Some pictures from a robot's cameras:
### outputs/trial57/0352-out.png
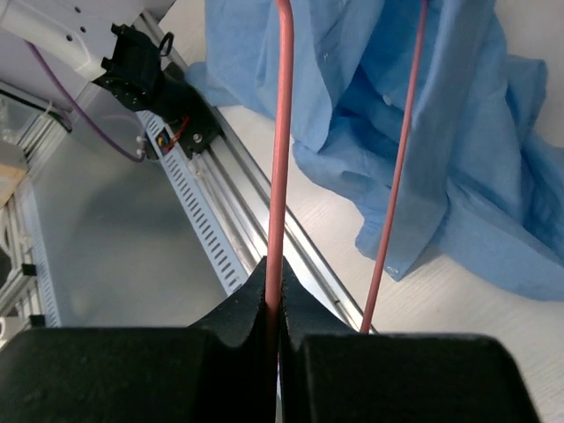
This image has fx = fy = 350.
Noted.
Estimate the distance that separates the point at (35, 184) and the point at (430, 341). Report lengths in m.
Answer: 0.950 m
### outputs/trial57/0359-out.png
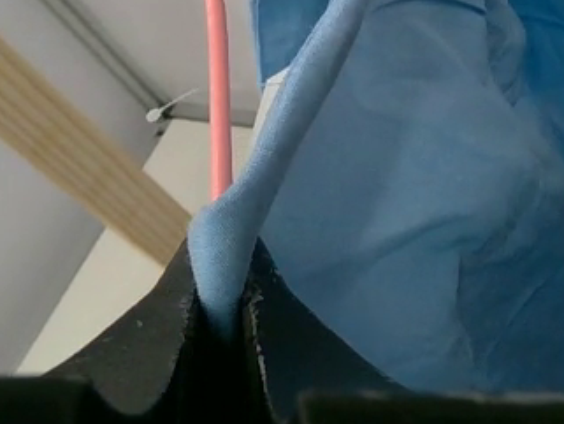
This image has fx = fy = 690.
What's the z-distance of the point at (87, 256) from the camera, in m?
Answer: 0.928 m
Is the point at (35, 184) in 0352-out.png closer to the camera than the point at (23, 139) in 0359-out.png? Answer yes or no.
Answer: no
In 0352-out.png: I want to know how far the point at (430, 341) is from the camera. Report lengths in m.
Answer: 0.034 m
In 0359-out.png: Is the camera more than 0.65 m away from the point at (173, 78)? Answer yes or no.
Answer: yes
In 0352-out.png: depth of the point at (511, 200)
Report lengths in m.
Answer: 0.264 m
